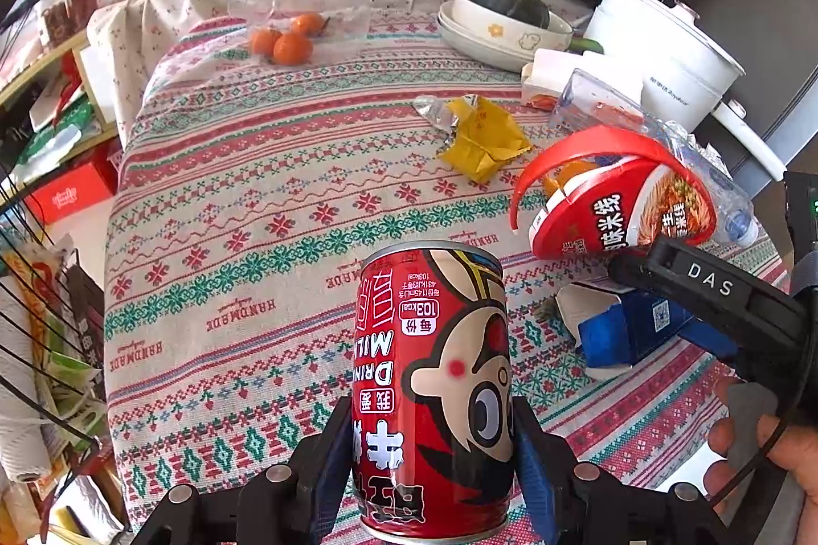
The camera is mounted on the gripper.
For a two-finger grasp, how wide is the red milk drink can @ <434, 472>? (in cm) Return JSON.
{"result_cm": 4.2}
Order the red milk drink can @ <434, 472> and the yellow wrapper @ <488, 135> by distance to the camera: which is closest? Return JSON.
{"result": "red milk drink can"}
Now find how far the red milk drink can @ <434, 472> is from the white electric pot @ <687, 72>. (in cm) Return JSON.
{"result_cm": 49.8}
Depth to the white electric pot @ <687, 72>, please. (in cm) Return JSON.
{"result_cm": 26.5}
